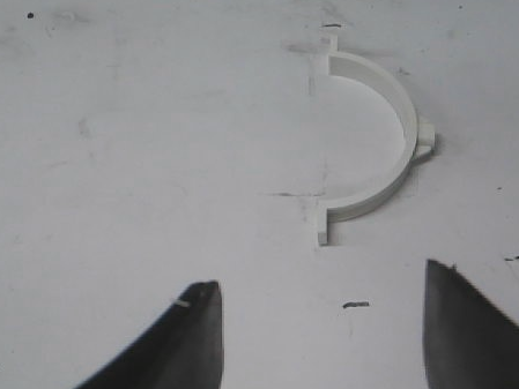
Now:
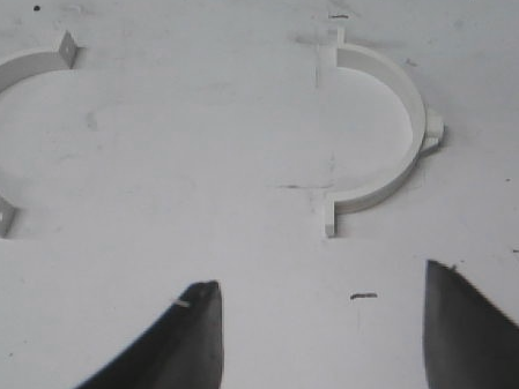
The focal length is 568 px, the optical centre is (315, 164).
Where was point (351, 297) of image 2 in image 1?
[344, 306]
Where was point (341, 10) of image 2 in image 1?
[334, 19]
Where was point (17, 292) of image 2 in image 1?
[7, 301]
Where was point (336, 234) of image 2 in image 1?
[329, 243]
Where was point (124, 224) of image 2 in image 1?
[115, 232]
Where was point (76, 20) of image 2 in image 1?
[70, 27]
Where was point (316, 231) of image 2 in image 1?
[308, 239]
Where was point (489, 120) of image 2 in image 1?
[481, 129]
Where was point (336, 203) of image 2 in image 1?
[329, 211]
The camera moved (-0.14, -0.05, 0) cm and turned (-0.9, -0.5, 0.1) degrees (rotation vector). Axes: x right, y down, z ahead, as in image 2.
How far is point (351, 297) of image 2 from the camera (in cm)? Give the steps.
Match in image 1: (344, 306)
Lens distortion: small
Corrected for the turn = (344, 306) rotated by (0.9, 0.5, -0.1) degrees = (349, 297)
Disparity in x = 349 - 351 = -2 px, too small to triangulate
Depth by eye ≈ 33.0 cm
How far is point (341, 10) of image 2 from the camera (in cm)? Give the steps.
Match in image 1: (334, 19)
Lens distortion: small
Corrected for the turn = (334, 19) rotated by (0.9, 0.5, -0.1) degrees = (339, 9)
Disparity in x = 339 - 341 = -2 px, too small to triangulate
Depth by eye ≈ 43.2 cm
